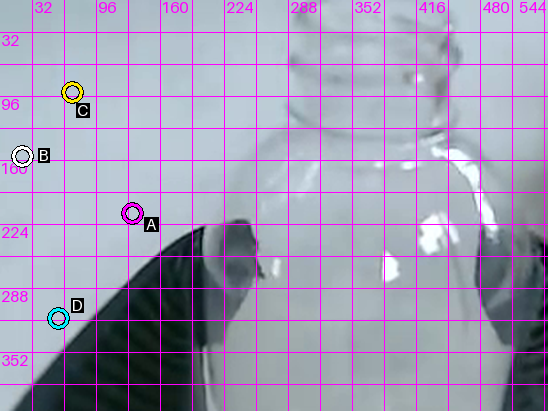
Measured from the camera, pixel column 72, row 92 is 37.1cm away.
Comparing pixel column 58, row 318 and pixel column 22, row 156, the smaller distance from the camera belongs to pixel column 58, row 318.
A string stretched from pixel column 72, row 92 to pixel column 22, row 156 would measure 4.6cm.
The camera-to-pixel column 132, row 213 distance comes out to 31.0cm.
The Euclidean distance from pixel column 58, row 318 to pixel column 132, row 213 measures 5.3cm.
